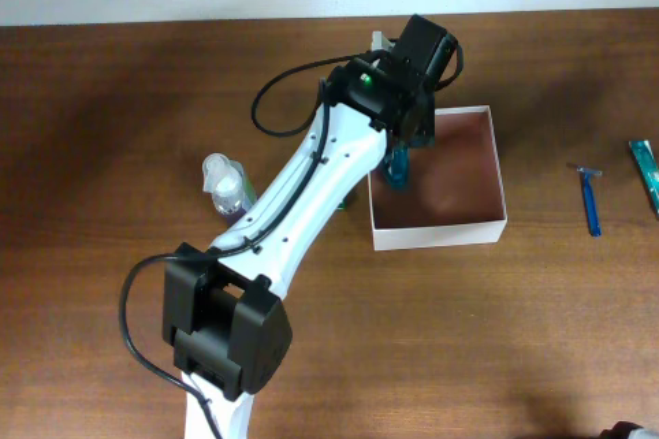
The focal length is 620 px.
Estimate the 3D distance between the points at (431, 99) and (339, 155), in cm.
24.4
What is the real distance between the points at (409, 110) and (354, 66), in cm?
6.4
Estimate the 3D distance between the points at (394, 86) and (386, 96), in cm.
1.3
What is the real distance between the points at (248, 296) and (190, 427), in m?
0.223
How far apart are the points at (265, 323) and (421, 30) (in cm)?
32.4
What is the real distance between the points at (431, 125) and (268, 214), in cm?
30.0
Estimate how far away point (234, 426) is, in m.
0.599
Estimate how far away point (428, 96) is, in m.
0.737
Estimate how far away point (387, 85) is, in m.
0.558
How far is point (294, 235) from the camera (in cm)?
49.2
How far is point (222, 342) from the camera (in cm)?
50.6
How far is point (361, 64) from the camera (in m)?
0.570
